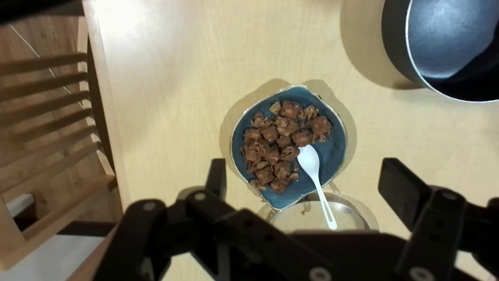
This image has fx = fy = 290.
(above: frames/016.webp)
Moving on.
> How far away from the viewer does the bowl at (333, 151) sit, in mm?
465
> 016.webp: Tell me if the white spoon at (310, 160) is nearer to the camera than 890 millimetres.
Yes
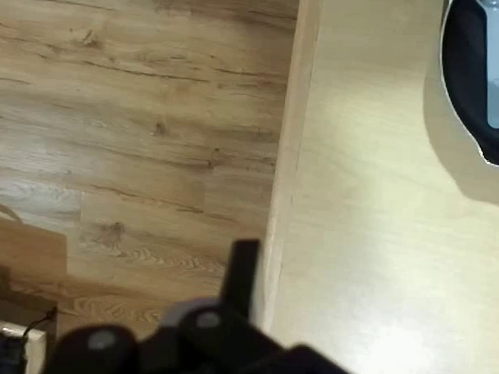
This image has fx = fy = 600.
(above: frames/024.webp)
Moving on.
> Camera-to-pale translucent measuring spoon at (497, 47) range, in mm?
525
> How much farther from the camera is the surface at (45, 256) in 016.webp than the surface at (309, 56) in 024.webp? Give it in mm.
748
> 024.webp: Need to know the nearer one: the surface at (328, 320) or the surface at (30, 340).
surface at (328, 320)
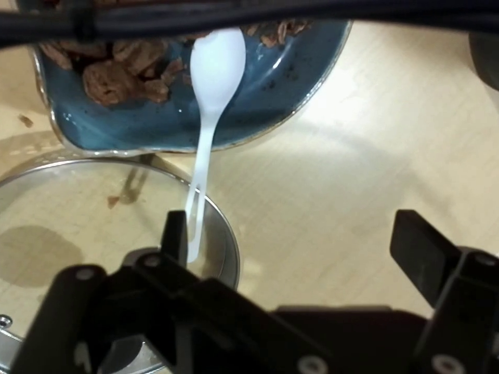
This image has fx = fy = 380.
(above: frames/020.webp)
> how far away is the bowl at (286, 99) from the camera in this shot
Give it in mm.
246
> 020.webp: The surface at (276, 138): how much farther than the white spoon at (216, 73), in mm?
58
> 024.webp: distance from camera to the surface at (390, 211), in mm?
596
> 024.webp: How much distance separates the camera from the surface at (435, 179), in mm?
576
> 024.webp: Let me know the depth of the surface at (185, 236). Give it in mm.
1563
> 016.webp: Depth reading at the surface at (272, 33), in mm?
417
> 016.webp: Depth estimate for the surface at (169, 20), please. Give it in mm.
421
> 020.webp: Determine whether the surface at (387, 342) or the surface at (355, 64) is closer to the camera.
surface at (387, 342)
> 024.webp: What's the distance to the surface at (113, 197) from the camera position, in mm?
1599
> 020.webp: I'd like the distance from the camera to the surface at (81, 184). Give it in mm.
261
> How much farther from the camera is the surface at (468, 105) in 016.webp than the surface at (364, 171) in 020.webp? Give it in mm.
109
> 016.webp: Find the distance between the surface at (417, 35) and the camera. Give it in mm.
401
